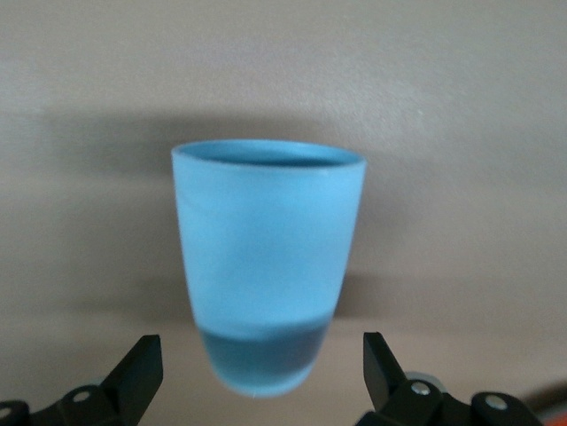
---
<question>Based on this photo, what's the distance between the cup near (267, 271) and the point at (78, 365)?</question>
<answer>6.1 inches</answer>
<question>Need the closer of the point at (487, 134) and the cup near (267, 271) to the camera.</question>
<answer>the cup near (267, 271)</answer>
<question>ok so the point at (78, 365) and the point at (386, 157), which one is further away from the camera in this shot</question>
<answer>the point at (78, 365)</answer>
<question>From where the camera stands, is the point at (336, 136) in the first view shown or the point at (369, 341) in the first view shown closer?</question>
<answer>the point at (369, 341) in the first view shown</answer>
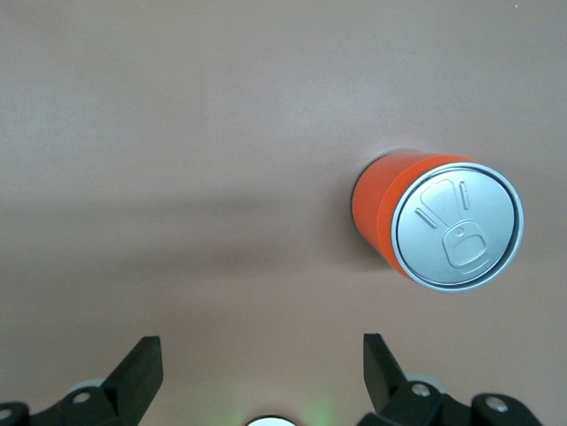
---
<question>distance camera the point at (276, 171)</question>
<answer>23.7 inches</answer>
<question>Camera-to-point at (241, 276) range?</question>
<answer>25.3 inches</answer>
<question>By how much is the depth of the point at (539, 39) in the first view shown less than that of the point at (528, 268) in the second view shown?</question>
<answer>19.1 inches</answer>
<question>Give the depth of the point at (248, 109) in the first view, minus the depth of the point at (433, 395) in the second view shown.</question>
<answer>2.4 inches</answer>
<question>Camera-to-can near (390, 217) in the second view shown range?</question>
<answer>16.6 inches</answer>
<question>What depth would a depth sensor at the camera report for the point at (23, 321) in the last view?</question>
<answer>25.9 inches</answer>
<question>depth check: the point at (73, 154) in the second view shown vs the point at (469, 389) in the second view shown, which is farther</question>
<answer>the point at (469, 389) in the second view shown</answer>
